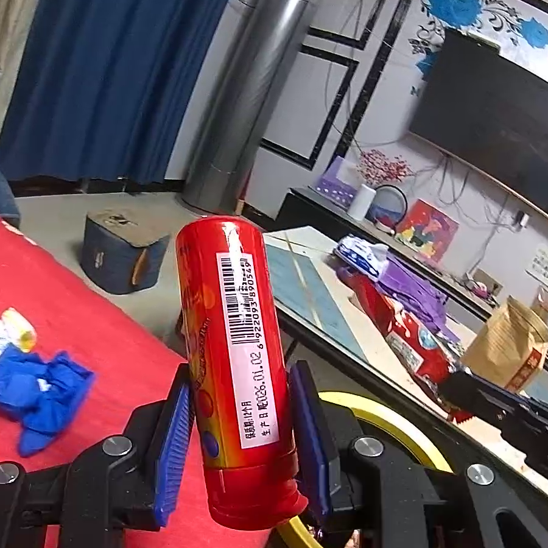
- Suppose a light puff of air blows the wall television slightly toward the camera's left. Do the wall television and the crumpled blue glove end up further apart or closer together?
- Closer together
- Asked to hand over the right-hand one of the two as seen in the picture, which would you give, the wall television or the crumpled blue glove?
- The wall television
